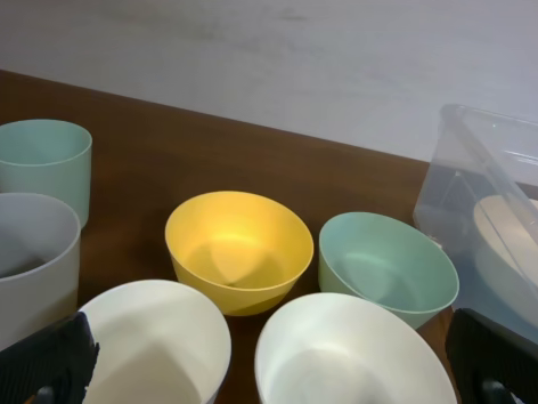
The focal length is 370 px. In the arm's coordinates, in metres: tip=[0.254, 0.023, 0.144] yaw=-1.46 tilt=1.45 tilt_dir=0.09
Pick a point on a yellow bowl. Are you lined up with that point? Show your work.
Yellow bowl: at (239, 239)
Spot straight below the gripper: below the image
Offset right in the image ~ -0.004 m
Offset up in the image ~ 0.219 m
Image right, in the arm's axes = (cos(yaw), sin(yaw)) = (cos(-1.46), sin(-1.46)) = (0.111, -0.994)
Image up, in the arm's axes = (-sin(yaw), cos(yaw)) = (0.994, 0.111)
Move = offset right * image right + offset up * image up = -0.004 * (0.111, -0.994) + 0.219 * (0.994, 0.111) = (0.217, 0.028) m
New position = tip + move = (0.254, 0.023) + (0.217, 0.028) = (0.471, 0.051) m
Length of the move = sqrt(0.217**2 + 0.028**2) = 0.219 m
Lined up (within 0.02 m)? 0.219 >= 0.02, so no
